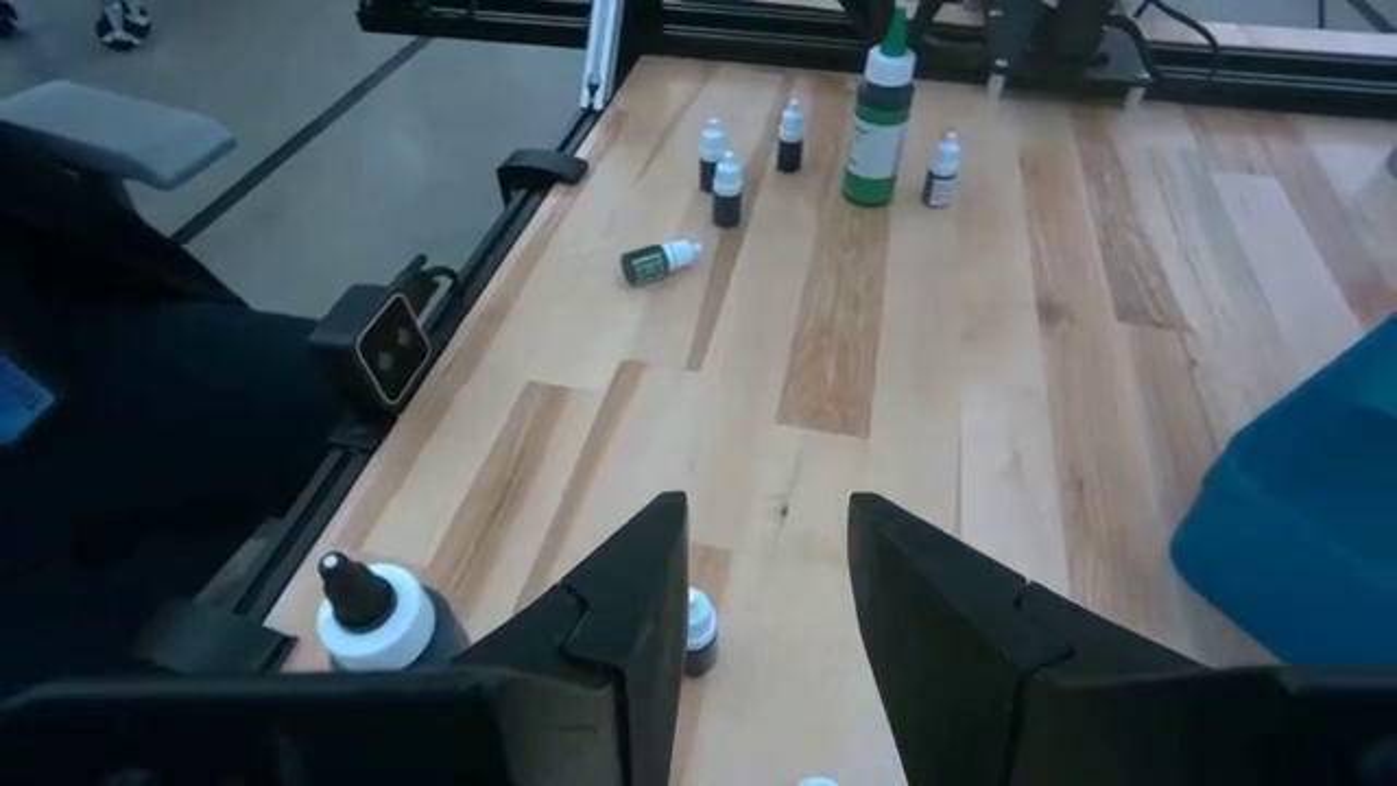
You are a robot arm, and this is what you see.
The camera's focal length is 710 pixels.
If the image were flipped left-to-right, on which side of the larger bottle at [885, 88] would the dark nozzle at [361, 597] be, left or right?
right
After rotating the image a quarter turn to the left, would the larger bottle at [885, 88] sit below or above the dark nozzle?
above
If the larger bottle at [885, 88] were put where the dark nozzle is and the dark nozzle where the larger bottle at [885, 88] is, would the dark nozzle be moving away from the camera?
yes
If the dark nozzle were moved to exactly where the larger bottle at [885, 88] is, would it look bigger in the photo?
no
